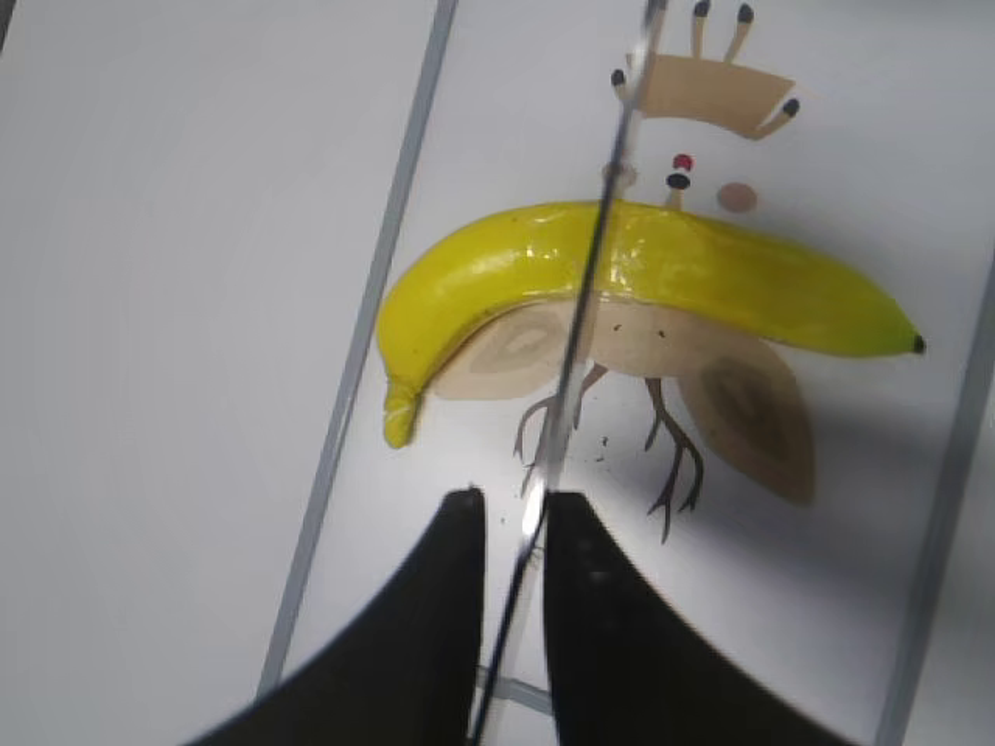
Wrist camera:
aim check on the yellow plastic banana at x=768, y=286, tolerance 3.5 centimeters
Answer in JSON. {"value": false}
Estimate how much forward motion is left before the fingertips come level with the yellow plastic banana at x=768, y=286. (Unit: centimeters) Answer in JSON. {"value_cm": 13.0}
